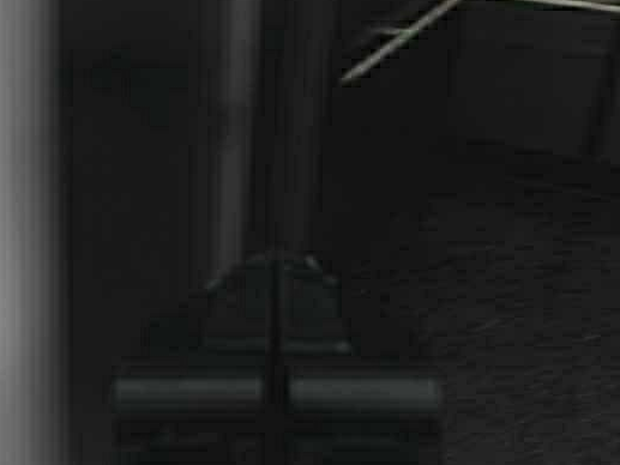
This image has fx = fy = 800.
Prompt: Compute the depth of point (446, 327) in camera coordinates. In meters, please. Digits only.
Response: 1.950

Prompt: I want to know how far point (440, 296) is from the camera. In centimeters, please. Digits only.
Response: 206.5

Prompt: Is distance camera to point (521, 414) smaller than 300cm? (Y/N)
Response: Y.

